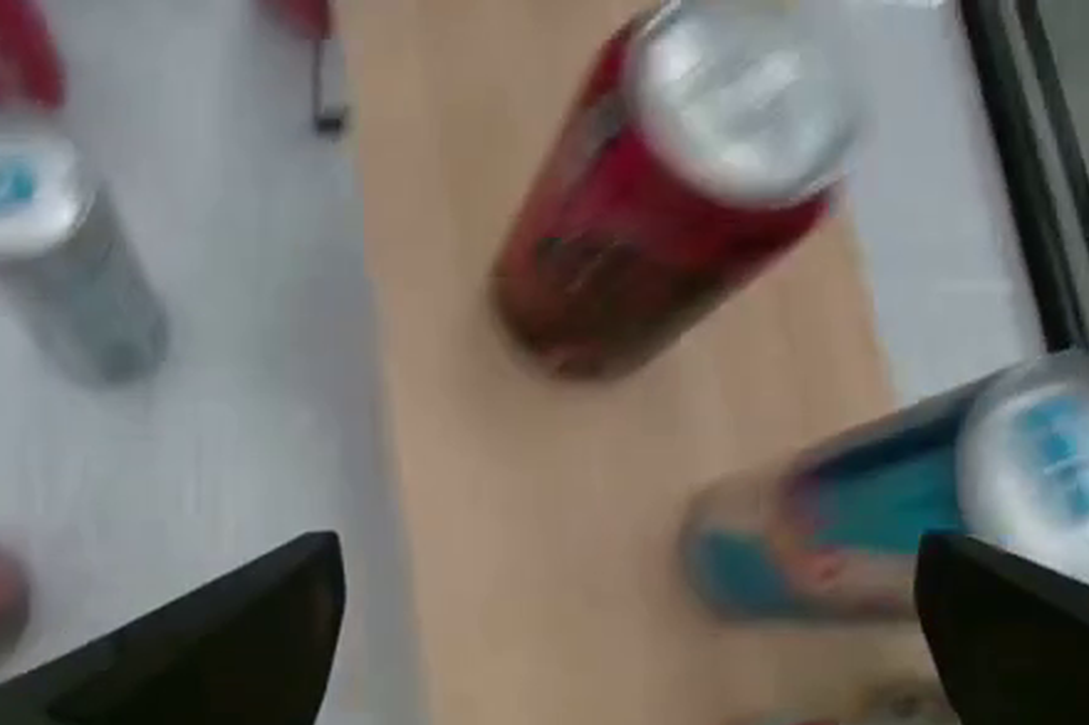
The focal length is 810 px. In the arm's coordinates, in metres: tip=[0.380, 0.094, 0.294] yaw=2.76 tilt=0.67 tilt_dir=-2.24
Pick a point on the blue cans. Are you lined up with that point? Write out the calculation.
Blue cans: at (1008, 483)
Spot straight below the gripper: (484, 634)
Gap right in the image ~ 0.084 m
Gap up in the image ~ 0.023 m
Image right, in the arm's axes = (cos(yaw), sin(yaw)) = (cos(2.76), sin(2.76)) = (-0.928, 0.372)
Image up, in the arm's axes = (-sin(yaw), cos(yaw)) = (-0.372, -0.928)
Move = gap right * image right + gap up * image up = 0.084 * (-0.928, 0.372) + 0.023 * (-0.372, -0.928) = (-0.087, 0.010) m
New position = tip + move = (0.380, 0.094) + (-0.087, 0.010) = (0.293, 0.104) m
Length of the move = sqrt((-0.087)**2 + 0.010**2) = 0.088 m
Lined up (within 0.02 m)? 0.088 >= 0.02, so no
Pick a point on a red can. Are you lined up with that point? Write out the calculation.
Red can: at (664, 184)
Spot straight below the gripper: (484, 634)
Gap right in the image ~ 0.021 m
Gap up in the image ~ 0.092 m
Image right, in the arm's axes = (cos(yaw), sin(yaw)) = (cos(2.76), sin(2.76)) = (-0.928, 0.372)
Image up, in the arm's axes = (-sin(yaw), cos(yaw)) = (-0.372, -0.928)
Move = gap right * image right + gap up * image up = 0.021 * (-0.928, 0.372) + 0.092 * (-0.372, -0.928) = (-0.054, -0.078) m
New position = tip + move = (0.380, 0.094) + (-0.054, -0.078) = (0.326, 0.016) m
Length of the move = sqrt((-0.054)**2 + (-0.078)**2) = 0.095 m
Lined up (within 0.02 m)? 0.095 >= 0.02, so no
